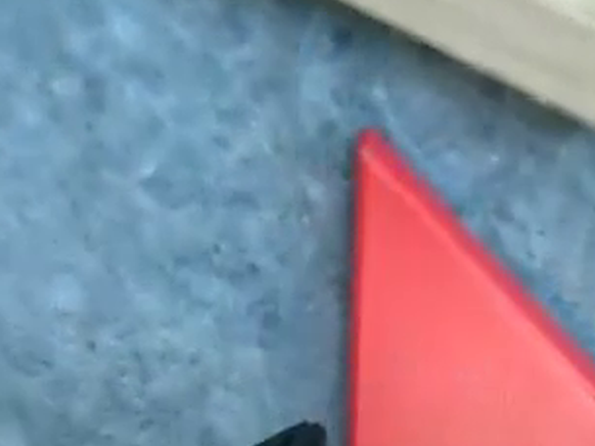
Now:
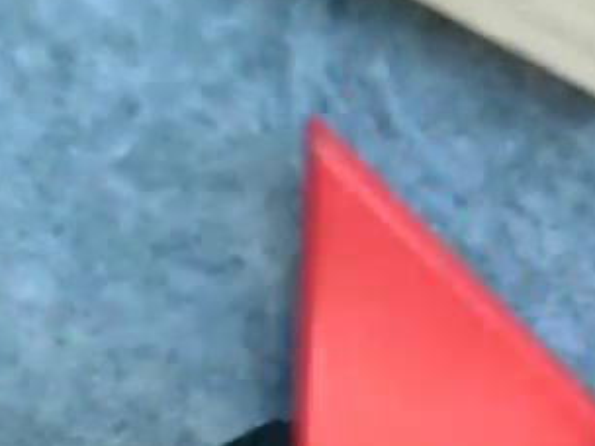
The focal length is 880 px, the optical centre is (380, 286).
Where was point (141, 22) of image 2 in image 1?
[164, 55]
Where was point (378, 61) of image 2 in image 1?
[377, 86]
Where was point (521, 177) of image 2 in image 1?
[505, 187]
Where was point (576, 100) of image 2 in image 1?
[552, 118]
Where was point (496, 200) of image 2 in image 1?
[485, 207]
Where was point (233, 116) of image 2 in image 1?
[247, 138]
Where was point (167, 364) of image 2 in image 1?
[190, 366]
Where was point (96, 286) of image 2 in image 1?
[124, 294]
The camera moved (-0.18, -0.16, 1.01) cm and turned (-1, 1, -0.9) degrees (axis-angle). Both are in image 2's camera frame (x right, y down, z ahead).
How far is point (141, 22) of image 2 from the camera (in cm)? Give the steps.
In image 1: (164, 55)
Lens distortion: small
With the camera's turn undone = (164, 55) rotated by (1, -1, 0.9) degrees = (150, 34)
Shift in y = 34 - 22 = 12 px
Pixels from centre = 34 - 286 = -252 px
Depth = (focal length * move down - pixels from centre * move ahead) / shift = (880 * (-0.16) - (-252) * 1.01) / 12 = (-140.8 - (-254.52)) / 12 = 113.72 / 12 = 9.5 cm
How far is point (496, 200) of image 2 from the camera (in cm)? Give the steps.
In image 1: (485, 207)
Lens distortion: small
With the camera's turn undone = (485, 207) rotated by (1, -1, 0.9) degrees = (471, 193)
Shift in x = 471 - 496 = -25 px
Pixels from centre = 471 - 380 = 91 px
Depth = (focal length * move right - pixels from centre * move ahead) / shift = (880 * (-0.18) - 91 * 1.01) / (-25) = (-158.4 - 91.91) / (-25) = -250.31 / (-25) = 10.0 cm
